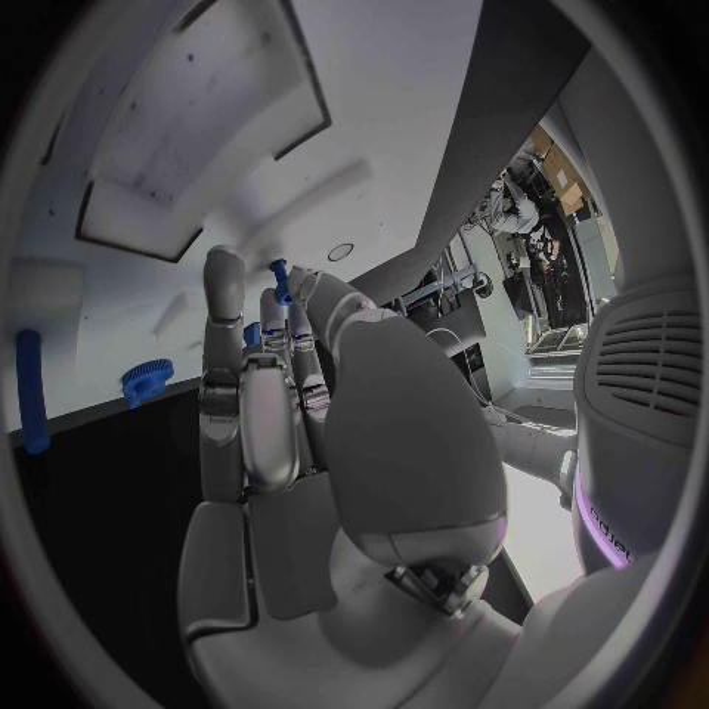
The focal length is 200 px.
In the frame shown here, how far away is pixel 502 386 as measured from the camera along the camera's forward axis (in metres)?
2.78

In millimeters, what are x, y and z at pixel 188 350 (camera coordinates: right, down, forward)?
(-164, -2, 164)

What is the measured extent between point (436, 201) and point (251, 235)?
0.515 feet

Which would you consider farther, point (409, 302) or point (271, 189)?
point (409, 302)

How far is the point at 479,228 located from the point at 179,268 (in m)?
3.45

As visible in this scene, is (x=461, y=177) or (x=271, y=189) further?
(x=461, y=177)

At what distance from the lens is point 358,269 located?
21.1 centimetres

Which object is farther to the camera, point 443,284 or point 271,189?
point 443,284

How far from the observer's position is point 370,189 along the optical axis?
9.7 centimetres

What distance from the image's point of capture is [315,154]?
0.06 m

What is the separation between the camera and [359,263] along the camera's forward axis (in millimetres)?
193

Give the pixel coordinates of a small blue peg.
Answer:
(279,279)

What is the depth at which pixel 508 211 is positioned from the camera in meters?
1.72

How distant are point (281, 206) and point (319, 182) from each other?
1.9 cm

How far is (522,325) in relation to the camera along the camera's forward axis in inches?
100.12

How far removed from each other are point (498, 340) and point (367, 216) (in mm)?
3493

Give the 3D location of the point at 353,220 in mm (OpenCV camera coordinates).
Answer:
(3, -69, 118)

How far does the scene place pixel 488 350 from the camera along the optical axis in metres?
2.73
